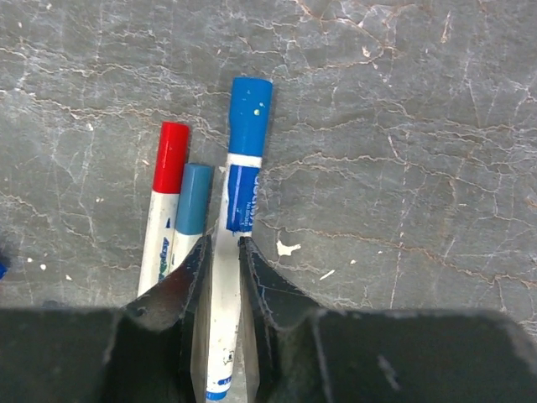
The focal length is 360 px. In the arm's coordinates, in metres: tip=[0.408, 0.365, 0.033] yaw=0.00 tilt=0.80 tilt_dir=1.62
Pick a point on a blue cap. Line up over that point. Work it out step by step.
Blue cap: at (250, 105)
Where the gripper would land: (226, 240)
Error right in the picture ≈ 0.010 m
Error up in the picture ≈ 0.056 m
Picture right, in the arm's axes = (cos(yaw), sin(yaw)) = (cos(0.00), sin(0.00)) = (1.000, 0.000)
Picture up, in the arm's axes = (-sin(yaw), cos(yaw)) = (0.000, 1.000)
Move = error right * picture right + error up * picture up = 0.010 * (1.000, 0.000) + 0.056 * (0.000, 1.000) = (0.010, 0.056) m
New position = tip + move = (0.408, 0.365) + (0.010, 0.056) = (0.418, 0.421) m
Distance to move = sqrt(0.010^2 + 0.056^2) = 0.057 m
Lined up to begin with (within 0.02 m)? 0.057 >= 0.02, so no
